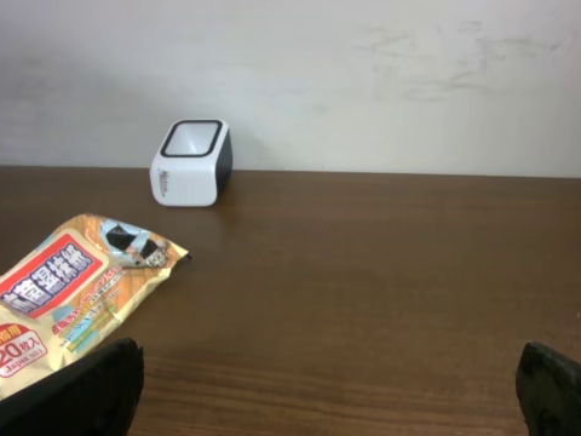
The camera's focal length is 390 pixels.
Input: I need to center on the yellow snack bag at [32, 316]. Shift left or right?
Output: Left
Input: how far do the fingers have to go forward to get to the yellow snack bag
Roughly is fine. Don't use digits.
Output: Seventeen centimetres
